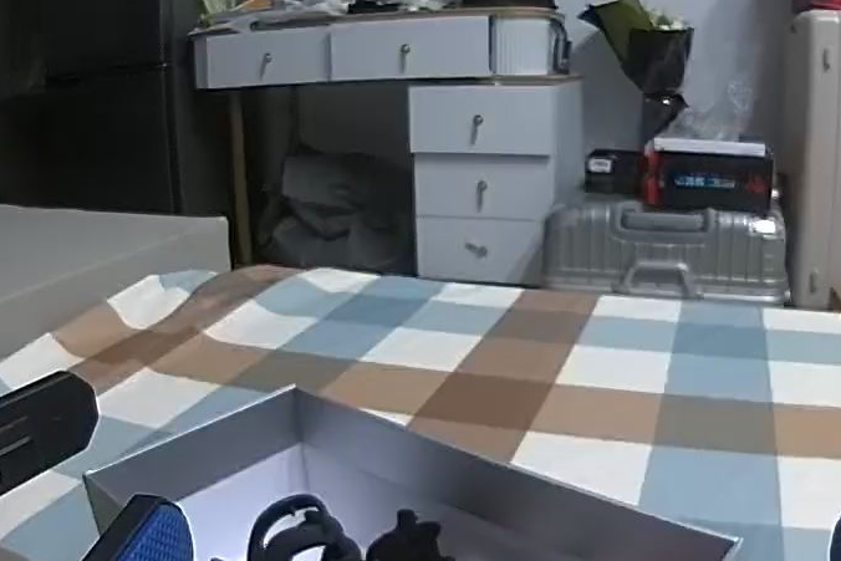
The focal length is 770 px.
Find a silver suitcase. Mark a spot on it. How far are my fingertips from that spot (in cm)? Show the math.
Where the fingertips would meet: pixel (521, 493), depth ≈ 12.9 cm
Silver suitcase: pixel (602, 244), depth ≈ 146.0 cm
Forward = object depth - fingertip depth = 146.0 - 12.9 = 133.1 cm
Right of the fingertips ≈ 16.6 cm
Down from the fingertips ≈ -10.7 cm
Straight-line distance = √(forward² + right² + down²) = √(133.1² + 16.6² + (-10.7)²) = 134.6 cm
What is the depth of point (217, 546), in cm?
26.5
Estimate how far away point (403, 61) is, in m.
1.69
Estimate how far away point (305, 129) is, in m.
2.26
